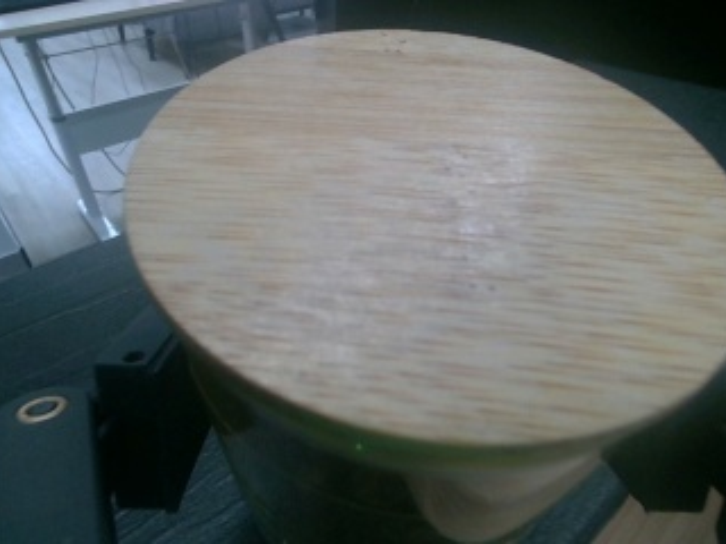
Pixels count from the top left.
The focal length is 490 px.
What's the length of the vector from point column 91, row 62 to point column 107, row 284? (Unit: cm) Answer in a sentence.
Answer: The real-world distance between point column 91, row 62 and point column 107, row 284 is approximately 355.2 centimetres.
Is point column 57, row 379 set back farther from the camera than point column 107, row 284?
Answer: No
Tell me the distance from the viewpoint to point column 221, row 35. (Unit: cm) Answer in a sentence.
Answer: Relative to the camera, point column 221, row 35 sits at a depth of 299.4 centimetres.
which one closer to camera, point column 112, row 214 or point column 581, row 486? Answer in a sentence.
Answer: Checking point column 112, row 214 against point column 581, row 486, the one with less depth is point column 581, row 486.
Tell me the distance from the camera to point column 91, row 62. (Unit: cm) Answer in a sentence.
Answer: Relative to the camera, point column 91, row 62 sits at a depth of 304.1 centimetres.
Where along the depth axis is point column 702, row 100, counting from the camera? (Unit: cm) Answer in a sentence.
Answer: Point column 702, row 100 is at a depth of 34.3 centimetres.
